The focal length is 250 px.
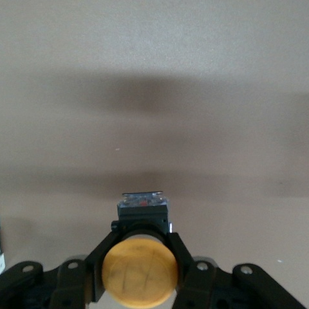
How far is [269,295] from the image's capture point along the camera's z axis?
0.093m

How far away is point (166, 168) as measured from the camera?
0.833ft

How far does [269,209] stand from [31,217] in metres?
0.260

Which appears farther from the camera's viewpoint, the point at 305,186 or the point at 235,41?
the point at 305,186

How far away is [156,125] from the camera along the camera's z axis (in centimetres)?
24.0

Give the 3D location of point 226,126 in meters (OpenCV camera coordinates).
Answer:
(0.070, -0.027, 0.241)

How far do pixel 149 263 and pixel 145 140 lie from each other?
0.142 meters

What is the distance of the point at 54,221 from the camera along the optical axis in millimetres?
272

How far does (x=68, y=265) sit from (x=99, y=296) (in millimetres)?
22

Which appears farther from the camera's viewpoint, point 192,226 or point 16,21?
point 192,226

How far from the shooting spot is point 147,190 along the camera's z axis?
0.262m

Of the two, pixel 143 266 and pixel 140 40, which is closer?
pixel 143 266

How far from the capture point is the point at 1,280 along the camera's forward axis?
0.100 meters

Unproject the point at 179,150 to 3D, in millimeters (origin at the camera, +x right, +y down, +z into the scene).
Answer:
(25, -4, 248)

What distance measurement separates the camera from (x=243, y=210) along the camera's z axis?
271 mm

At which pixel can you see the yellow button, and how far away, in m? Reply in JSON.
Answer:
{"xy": [141, 271], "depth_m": 0.119}

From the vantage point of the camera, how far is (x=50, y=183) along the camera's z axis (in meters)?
0.258

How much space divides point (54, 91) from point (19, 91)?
32mm
